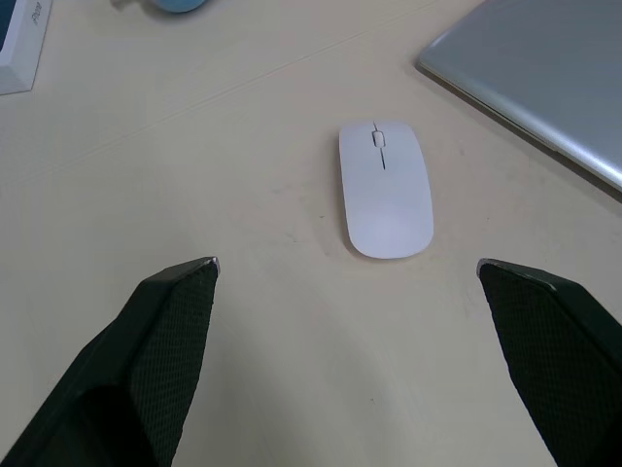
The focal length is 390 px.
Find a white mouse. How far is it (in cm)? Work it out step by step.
Pixel: (387, 197)
Endpoints: (344, 194), (428, 185)
Size in the image = sqrt((428 - 344)^2 + (194 - 185)^2) = 84 px
Real size ≈ 5.5 cm
Distance = focal length * real size / size in the image = 390 * 5.5 / 84 = 25.5 cm
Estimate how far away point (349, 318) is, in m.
0.226
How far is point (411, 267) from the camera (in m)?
0.239
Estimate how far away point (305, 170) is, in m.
0.282
